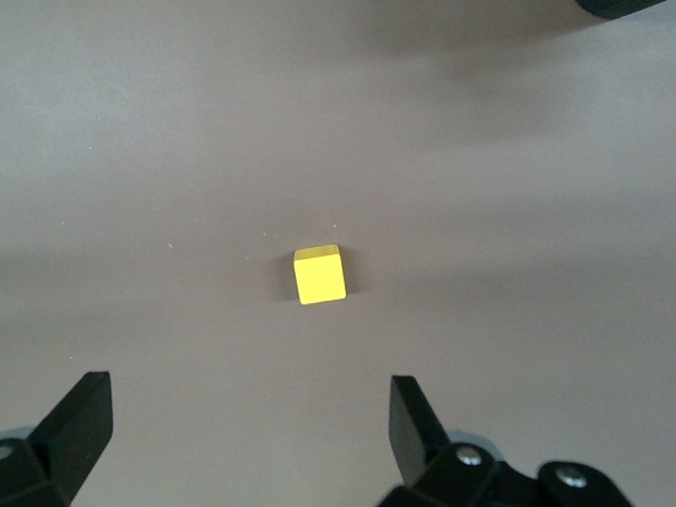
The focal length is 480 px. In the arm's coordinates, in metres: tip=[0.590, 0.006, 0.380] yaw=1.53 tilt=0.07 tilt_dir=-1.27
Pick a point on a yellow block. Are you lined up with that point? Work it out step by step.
Yellow block: pixel (317, 264)
Where the gripper would land: (294, 221)
Offset right in the picture ≈ 0.025 m
Offset up in the picture ≈ -0.038 m
Picture right, in the arm's axes = (cos(yaw), sin(yaw)) = (cos(1.53), sin(1.53)) = (0.041, 0.999)
Picture up, in the arm's axes = (-sin(yaw), cos(yaw)) = (-0.999, 0.041)
Move = offset right * picture right + offset up * picture up = 0.025 * (0.041, 0.999) + (-0.038) * (-0.999, 0.041) = (0.039, 0.023) m
Target = tip + move = (0.590, 0.006) + (0.039, 0.023) = (0.629, 0.029) m
Distance to move = sqrt(0.039^2 + 0.023^2) = 0.045 m
Lined up (within 0.02 m)? 0.045 >= 0.02, so no
